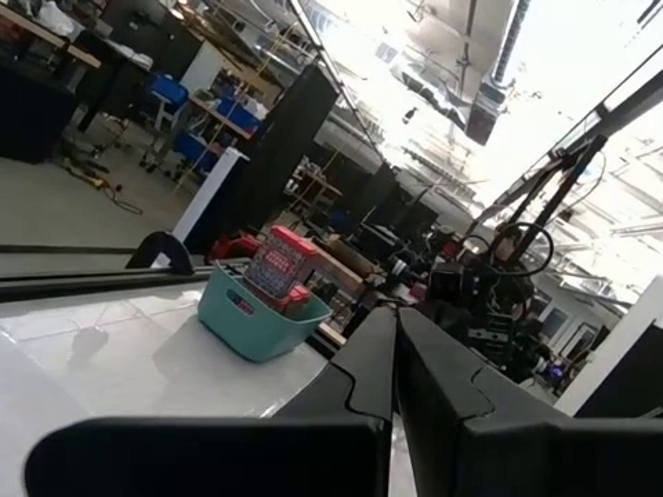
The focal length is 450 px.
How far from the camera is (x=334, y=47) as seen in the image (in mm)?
4729

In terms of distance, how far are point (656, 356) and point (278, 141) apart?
130.43 inches

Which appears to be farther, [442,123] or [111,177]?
[442,123]

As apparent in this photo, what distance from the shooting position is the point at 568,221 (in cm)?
418.5

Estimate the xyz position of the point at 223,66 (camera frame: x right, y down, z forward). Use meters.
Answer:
(-1.177, -1.982, 4.951)

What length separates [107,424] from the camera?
0.114ft

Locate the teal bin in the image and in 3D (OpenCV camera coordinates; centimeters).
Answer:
[258, 325], at (-9.3, 9.9, 58.5)

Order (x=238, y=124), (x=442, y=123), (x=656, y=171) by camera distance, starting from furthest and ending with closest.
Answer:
(x=238, y=124) > (x=442, y=123) > (x=656, y=171)

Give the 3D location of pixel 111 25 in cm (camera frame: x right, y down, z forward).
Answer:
(-182.1, -184.8, 379.4)

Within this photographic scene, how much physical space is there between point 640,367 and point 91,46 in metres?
4.941

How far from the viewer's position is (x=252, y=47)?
4905mm

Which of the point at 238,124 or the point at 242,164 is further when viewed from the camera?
the point at 238,124

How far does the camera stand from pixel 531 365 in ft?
5.853

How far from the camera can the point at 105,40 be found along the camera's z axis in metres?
3.609

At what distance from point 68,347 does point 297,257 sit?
0.278 metres

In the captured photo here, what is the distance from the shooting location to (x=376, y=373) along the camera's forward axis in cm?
7.0

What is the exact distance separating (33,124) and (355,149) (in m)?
2.894

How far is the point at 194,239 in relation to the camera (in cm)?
314.1
